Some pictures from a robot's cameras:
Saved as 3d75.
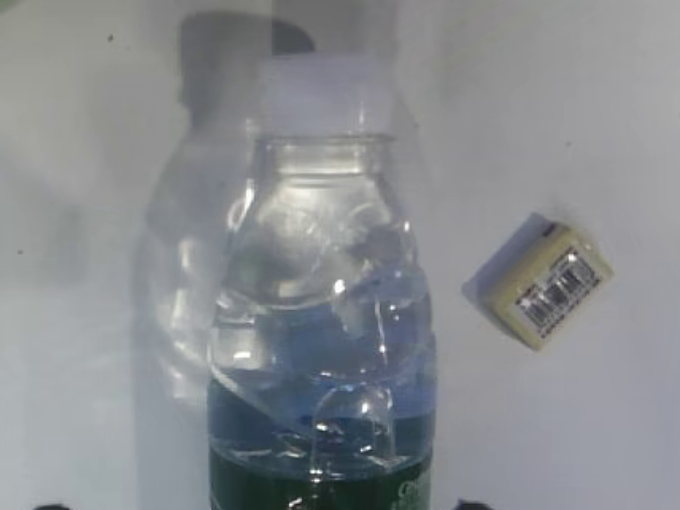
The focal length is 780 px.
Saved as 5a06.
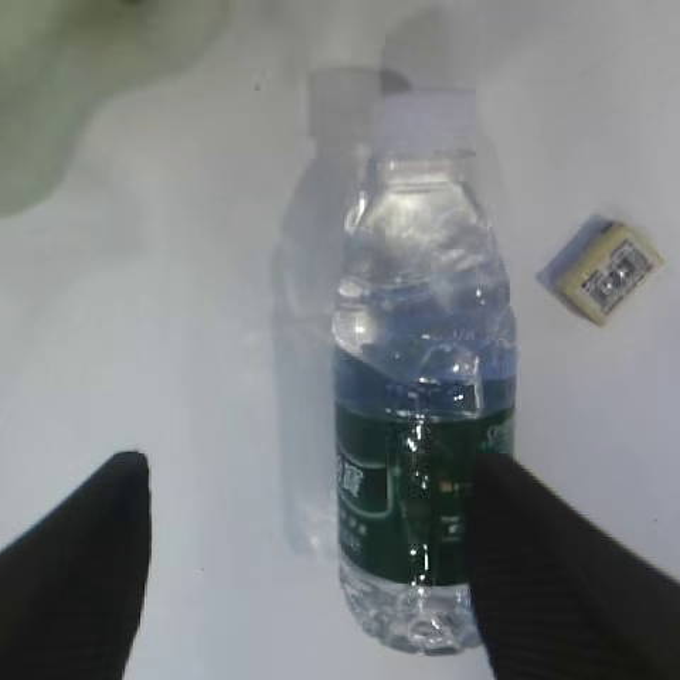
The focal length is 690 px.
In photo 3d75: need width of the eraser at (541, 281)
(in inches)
0.9
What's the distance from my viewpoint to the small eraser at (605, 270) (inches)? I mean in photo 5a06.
9.8
